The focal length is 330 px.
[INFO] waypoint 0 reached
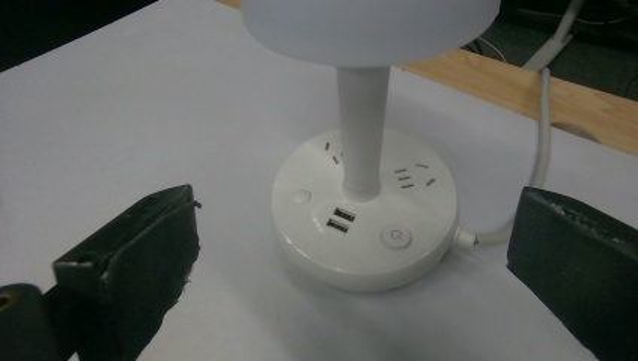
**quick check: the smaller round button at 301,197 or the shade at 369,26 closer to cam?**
It's the shade.

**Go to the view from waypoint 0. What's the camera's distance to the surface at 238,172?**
Somewhere near 0.263 meters.

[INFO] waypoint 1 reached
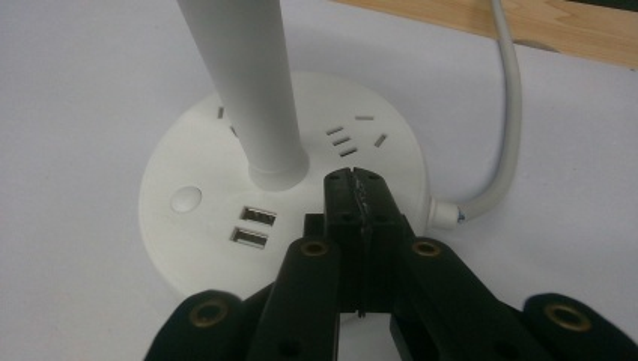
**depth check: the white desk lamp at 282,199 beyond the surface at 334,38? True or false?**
False.

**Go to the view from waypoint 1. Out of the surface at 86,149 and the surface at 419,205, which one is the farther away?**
The more distant is the surface at 86,149.

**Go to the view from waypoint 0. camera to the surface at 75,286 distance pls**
Its depth is about 0.055 meters.

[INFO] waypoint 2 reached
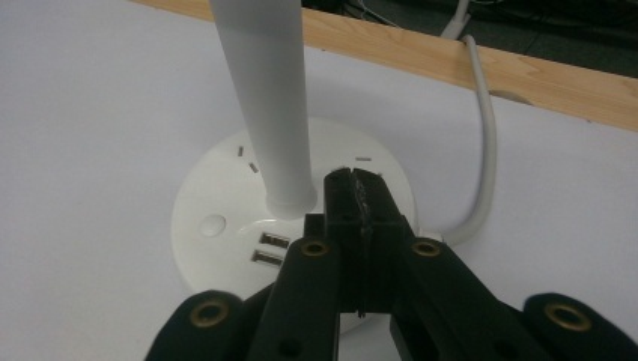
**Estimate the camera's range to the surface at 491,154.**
The depth is 0.201 meters.

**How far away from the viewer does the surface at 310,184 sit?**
It's 0.145 meters away.

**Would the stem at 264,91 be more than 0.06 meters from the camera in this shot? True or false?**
True.

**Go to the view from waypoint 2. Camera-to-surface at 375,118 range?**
Approximately 0.231 meters.

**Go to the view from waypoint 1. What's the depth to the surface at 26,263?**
That's 0.149 meters.

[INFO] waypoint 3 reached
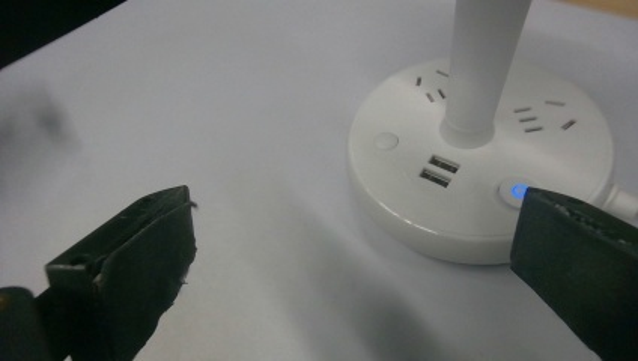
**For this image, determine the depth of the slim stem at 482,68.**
It's roughly 0.118 meters from the lens.

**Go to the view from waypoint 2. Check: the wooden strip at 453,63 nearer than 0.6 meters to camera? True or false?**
True.

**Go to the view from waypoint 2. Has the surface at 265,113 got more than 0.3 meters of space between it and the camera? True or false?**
False.

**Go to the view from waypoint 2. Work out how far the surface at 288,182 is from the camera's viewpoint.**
0.133 meters, roughly.

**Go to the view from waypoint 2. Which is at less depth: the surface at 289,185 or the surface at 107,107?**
The closer one is the surface at 289,185.

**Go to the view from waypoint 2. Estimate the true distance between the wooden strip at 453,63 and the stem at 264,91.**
Roughly 0.261 meters in a straight line.

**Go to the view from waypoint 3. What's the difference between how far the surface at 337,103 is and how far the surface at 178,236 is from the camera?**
The surface at 337,103 is 0.152 meters farther back.

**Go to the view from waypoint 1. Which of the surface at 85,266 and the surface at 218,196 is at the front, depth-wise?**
The surface at 218,196, it seems.

